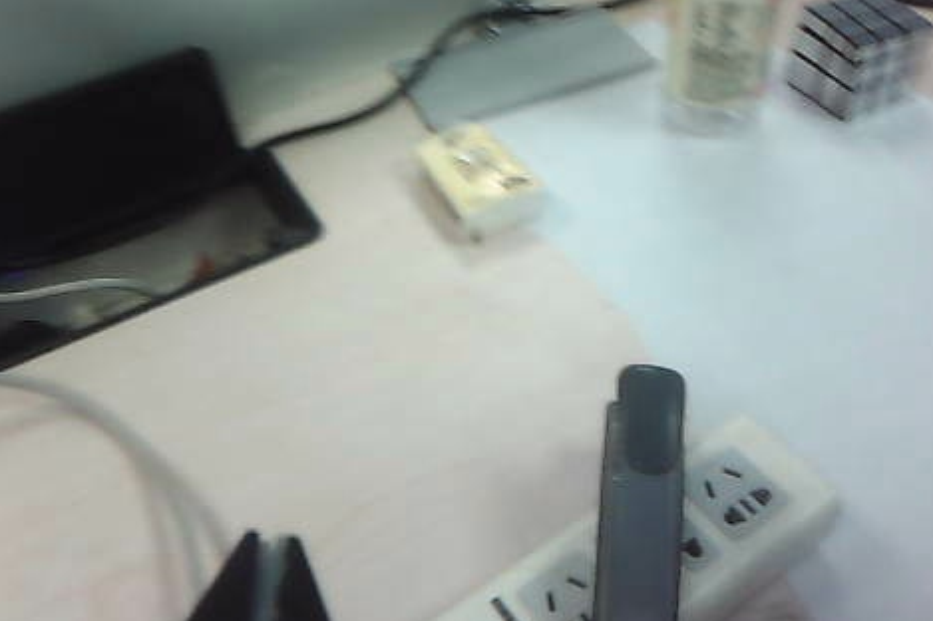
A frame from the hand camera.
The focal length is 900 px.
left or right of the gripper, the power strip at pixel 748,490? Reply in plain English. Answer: The lateral correction needed for the power strip at pixel 748,490 is to the right.
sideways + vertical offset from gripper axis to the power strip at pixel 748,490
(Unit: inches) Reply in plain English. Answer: To line the gripper up with the power strip at pixel 748,490 in its own frame, it should move 6.8 in right and 8.7 in down.
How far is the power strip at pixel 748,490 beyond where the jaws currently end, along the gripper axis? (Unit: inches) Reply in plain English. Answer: Measured along the approach axis, the fingertips are short of the power strip at pixel 748,490 by 8.4 in.
